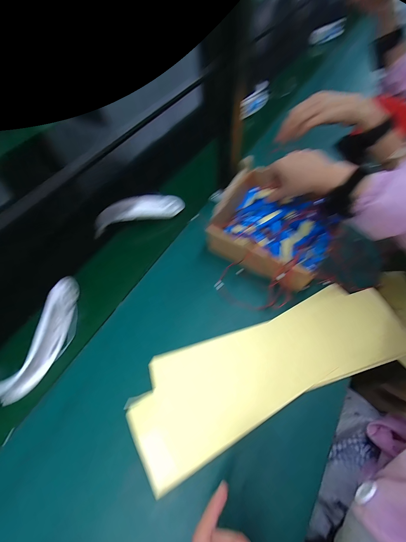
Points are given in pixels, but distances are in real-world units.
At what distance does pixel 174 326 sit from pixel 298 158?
1.200 feet

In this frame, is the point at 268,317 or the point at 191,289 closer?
the point at 268,317

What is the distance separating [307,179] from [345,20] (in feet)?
4.112

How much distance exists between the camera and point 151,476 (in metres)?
0.304

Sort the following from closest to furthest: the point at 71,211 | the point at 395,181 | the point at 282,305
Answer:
the point at 395,181 < the point at 282,305 < the point at 71,211

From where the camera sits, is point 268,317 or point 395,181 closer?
point 395,181

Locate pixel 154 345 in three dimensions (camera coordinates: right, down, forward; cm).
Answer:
(-9.3, 14.3, 44.6)

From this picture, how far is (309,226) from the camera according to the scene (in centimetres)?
45.6

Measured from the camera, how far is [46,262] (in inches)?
28.73

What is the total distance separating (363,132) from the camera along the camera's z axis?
1.446ft

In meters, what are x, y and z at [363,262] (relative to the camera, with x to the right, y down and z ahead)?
(0.330, -0.017, 0.481)

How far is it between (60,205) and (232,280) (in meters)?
0.619

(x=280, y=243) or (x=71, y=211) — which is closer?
(x=280, y=243)

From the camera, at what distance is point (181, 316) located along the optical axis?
1.502 ft

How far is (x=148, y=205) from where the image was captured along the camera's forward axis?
0.531 m

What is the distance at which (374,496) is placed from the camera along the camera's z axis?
0.631 ft

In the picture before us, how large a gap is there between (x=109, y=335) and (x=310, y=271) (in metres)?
0.368

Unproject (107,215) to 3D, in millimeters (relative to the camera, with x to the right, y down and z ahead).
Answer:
(-218, -127, 537)

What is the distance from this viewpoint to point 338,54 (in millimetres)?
946

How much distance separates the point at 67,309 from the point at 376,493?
469 millimetres

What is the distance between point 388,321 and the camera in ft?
1.350

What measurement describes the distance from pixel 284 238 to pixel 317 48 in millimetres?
1172

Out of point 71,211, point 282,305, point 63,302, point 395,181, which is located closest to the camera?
point 395,181
